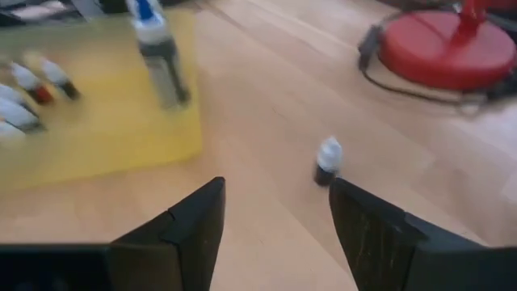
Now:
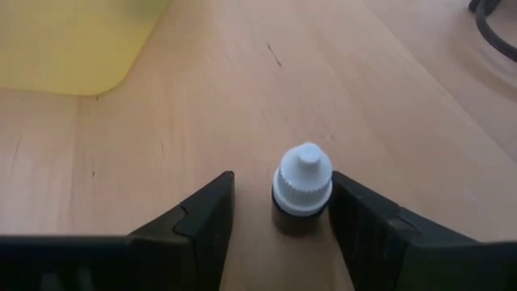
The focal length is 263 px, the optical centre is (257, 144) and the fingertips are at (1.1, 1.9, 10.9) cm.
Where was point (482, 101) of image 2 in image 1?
[383, 111]
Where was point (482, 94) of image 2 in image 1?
[382, 108]
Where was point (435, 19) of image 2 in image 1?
[344, 75]
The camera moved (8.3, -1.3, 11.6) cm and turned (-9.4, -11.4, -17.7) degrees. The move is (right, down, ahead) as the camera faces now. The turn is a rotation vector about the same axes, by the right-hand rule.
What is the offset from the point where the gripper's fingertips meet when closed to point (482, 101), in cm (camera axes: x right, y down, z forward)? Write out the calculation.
Same point in image 1: (383, 111)
Lens distortion: small, but the shift is too small to rely on once the turn is undone
Depth ≈ 10.5 cm
Right of the camera = (x - centre x) × depth / focal length = (482 - 257) × 10.5 / 263 = 9.0 cm
Down from the camera = (y - centre y) × depth / focal length = (101 - 144) × 10.5 / 263 = -1.7 cm
Offset = (right, down, depth) - fingertips = (9.0, -1.7, 10.5) - (1.1, 1.9, 10.9) = (7.9, -3.6, -0.4) cm
Would closing now pinch that exact spot? no
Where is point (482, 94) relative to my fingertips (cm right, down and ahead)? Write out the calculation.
Same point in image 1: (382, 108)
Lens distortion: small, but the shift is too small to rely on once the turn is undone
Depth ≈ 10.6 cm
Right of the camera = (x - centre x) × depth / focal length = (482 - 257) × 10.6 / 263 = 9.1 cm
Down from the camera = (y - centre y) × depth / focal length = (94 - 144) × 10.6 / 263 = -2.0 cm
Offset = (right, down, depth) - fingertips = (9.1, -2.0, 10.6) - (1.1, 1.9, 10.9) = (8.0, -3.9, -0.3) cm
Would closing now pinch that exact spot? no
